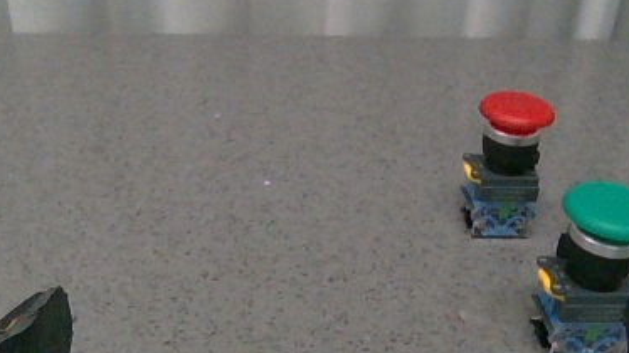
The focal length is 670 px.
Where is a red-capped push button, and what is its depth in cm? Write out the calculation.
Pixel: (513, 111)
Edges: (481, 113), (554, 113)
Span in pixels = 554 - 481 = 73 px
Real span ≈ 3.6 cm
Distance = focal length · real span / span in pixels = 670 · 3.6 / 73 = 33.0 cm
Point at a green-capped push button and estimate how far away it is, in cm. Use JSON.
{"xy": [614, 212], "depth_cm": 25.9}
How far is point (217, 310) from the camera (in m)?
0.32
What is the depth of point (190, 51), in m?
0.64
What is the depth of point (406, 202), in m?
0.40
